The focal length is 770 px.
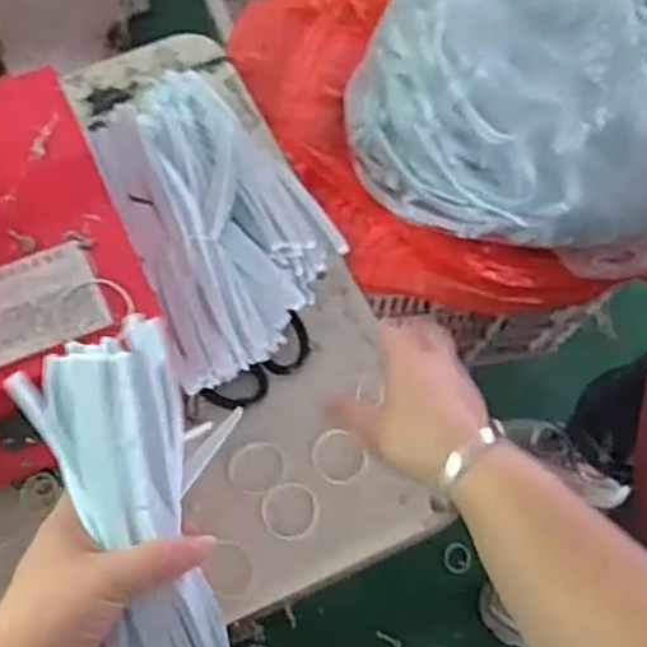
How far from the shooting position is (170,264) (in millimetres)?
581

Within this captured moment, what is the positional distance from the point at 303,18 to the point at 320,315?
36.8 centimetres

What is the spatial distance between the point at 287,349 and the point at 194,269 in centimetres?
12.3

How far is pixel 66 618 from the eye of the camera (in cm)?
32.7

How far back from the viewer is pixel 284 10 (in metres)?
0.884

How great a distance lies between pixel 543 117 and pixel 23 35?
586 millimetres

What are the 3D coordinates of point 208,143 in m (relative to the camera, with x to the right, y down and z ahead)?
(-0.096, -0.138, 0.646)

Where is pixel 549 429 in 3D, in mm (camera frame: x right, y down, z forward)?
(382, 195, 1375)

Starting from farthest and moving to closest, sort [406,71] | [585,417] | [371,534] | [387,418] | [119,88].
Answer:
[585,417] → [119,88] → [406,71] → [371,534] → [387,418]

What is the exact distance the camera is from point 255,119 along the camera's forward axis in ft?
2.501

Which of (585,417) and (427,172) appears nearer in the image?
(427,172)

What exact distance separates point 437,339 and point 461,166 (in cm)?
25.7

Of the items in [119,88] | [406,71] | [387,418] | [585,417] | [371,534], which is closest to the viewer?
[387,418]

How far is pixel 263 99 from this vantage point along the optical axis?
837mm

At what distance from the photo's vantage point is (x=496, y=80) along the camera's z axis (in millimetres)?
653

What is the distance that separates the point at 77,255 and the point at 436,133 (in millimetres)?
344

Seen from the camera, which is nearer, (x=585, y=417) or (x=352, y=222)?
(x=352, y=222)

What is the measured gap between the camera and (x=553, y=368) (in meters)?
1.613

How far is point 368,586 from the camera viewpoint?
1269 millimetres

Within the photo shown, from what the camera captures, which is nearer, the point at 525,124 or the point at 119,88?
the point at 525,124

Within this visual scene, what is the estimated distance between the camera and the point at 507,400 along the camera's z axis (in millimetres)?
1671

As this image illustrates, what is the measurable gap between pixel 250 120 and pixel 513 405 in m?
1.078

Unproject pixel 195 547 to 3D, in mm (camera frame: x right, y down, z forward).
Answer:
(-66, 115, 377)
